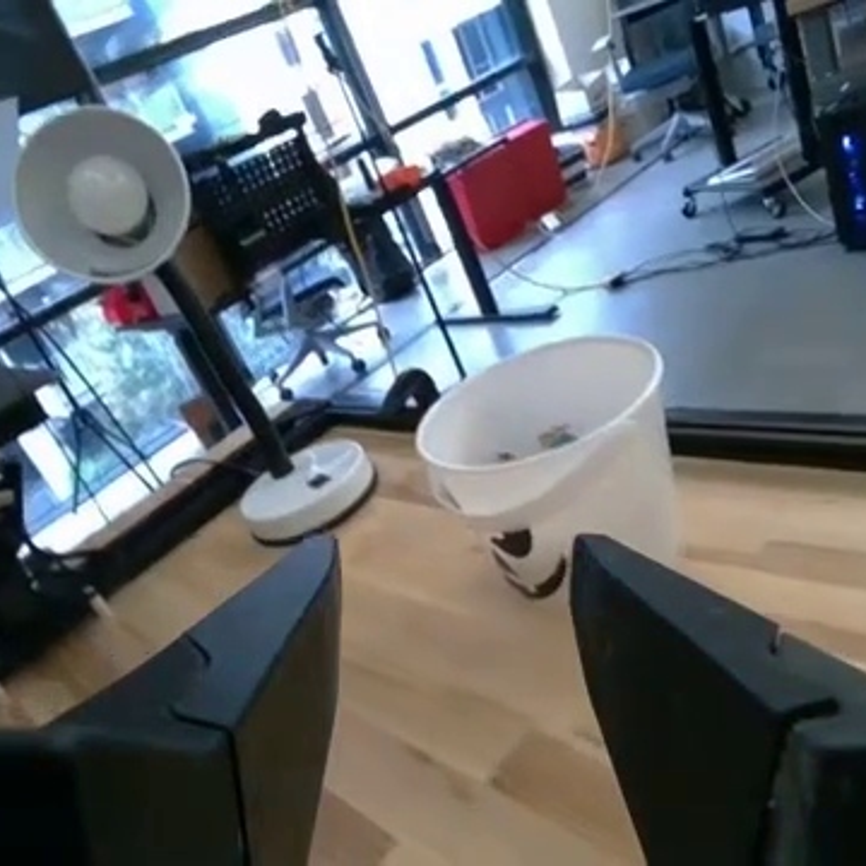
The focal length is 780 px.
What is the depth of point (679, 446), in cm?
55.2
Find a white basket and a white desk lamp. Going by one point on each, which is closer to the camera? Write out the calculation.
White basket: pixel (554, 470), depth: about 39.1 cm
White desk lamp: pixel (121, 205), depth: about 60.1 cm
Depths: 39.1 < 60.1
Closer to the camera: white basket
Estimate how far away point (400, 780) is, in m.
0.40
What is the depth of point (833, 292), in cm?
254.0
